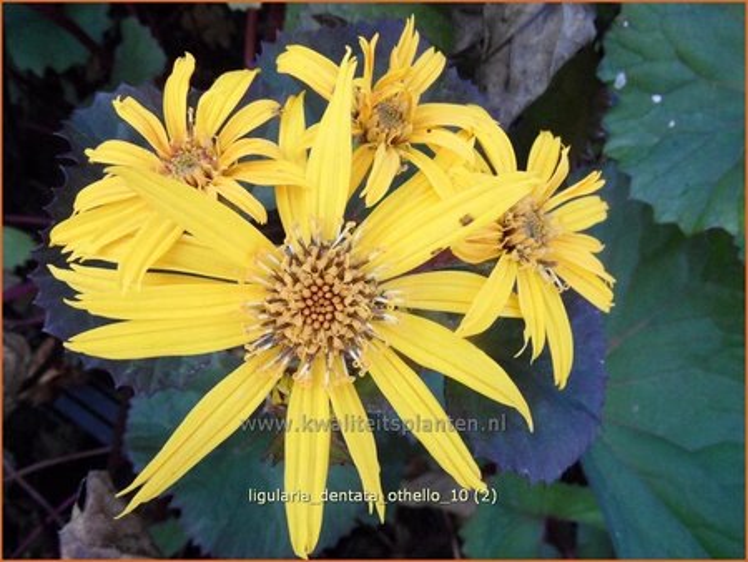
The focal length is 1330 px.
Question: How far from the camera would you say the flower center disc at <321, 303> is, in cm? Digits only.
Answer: 19.6

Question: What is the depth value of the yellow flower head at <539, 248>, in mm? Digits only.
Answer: 198

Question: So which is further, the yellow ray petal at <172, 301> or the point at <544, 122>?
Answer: point at <544, 122>

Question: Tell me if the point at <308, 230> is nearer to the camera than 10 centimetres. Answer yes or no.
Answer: No.

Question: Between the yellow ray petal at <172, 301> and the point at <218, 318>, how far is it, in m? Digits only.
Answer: 0.008

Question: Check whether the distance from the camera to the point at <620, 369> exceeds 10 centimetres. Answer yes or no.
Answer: Yes.

